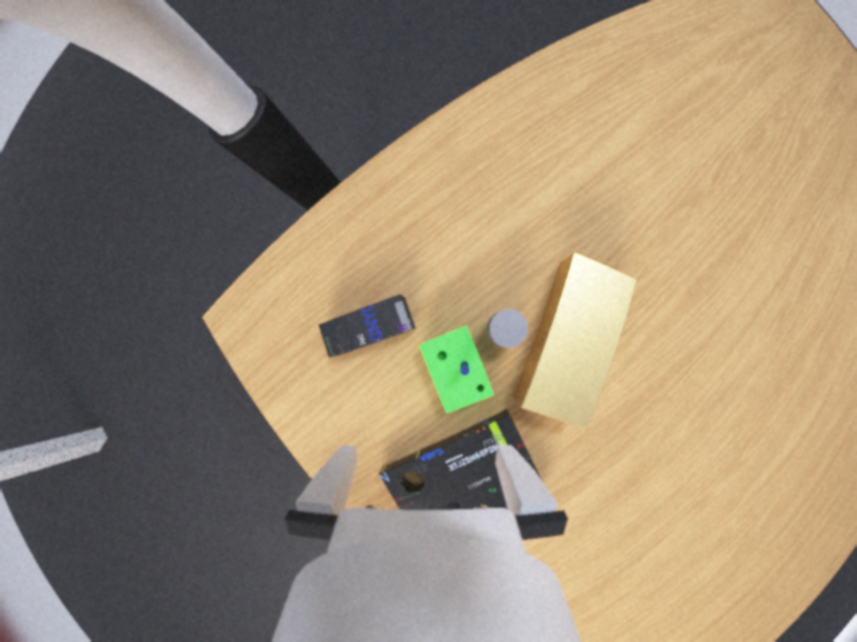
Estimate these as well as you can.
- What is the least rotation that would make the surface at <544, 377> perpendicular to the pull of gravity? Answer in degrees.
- about 0 degrees
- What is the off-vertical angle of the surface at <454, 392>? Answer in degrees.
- about 90 degrees
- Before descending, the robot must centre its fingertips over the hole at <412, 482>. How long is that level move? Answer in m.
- about 0.095 m
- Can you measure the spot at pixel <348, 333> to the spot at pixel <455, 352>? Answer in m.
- about 0.098 m
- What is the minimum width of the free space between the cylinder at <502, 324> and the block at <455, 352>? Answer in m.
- about 0.016 m
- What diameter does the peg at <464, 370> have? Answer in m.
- about 0.008 m
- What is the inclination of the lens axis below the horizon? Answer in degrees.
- about 85 degrees
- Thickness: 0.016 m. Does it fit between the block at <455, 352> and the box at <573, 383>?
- yes
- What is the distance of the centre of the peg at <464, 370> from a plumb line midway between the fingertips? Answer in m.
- about 0.032 m
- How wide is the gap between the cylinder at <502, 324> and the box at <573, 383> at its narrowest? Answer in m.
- about 0.016 m
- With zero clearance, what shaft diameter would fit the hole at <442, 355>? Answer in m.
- about 0.009 m
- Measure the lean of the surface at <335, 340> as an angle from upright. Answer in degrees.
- about 90 degrees
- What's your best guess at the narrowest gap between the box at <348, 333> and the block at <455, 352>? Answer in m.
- about 0.016 m
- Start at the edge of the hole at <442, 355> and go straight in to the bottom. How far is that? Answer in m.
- about 0.013 m
